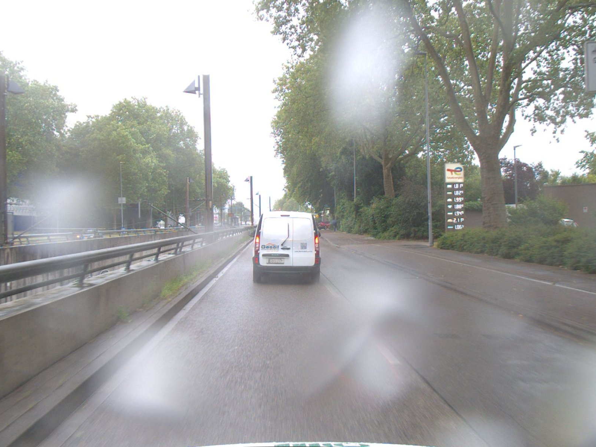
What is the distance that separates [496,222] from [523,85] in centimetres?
583

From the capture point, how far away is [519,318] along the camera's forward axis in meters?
10.1

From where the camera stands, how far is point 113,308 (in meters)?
7.88

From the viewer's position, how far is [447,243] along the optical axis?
1166 inches

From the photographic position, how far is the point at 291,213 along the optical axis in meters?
14.8

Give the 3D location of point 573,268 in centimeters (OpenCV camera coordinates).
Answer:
(783, 121, 1720)

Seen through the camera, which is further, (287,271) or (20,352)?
(287,271)

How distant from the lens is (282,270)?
14.5 m

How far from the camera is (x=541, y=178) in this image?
44250mm

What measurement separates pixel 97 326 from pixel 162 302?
11.0 feet

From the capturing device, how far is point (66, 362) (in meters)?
6.10

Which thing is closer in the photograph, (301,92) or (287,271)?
(287,271)

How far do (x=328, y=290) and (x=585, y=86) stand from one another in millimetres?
7847

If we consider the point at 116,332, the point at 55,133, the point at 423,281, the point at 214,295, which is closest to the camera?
the point at 116,332

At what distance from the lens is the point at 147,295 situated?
399 inches

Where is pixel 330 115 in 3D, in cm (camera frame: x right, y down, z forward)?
(295, -944, 5523)

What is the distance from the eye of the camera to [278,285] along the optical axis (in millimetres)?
14614

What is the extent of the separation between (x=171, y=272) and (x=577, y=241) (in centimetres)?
1181

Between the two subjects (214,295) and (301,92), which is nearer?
(214,295)

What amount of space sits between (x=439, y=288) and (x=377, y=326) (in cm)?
589

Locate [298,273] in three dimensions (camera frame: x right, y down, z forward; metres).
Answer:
(0.02, 1.14, 14.56)

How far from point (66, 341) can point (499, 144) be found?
2504 cm

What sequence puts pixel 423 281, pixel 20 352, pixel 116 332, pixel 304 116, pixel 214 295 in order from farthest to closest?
pixel 304 116 → pixel 423 281 → pixel 214 295 → pixel 116 332 → pixel 20 352
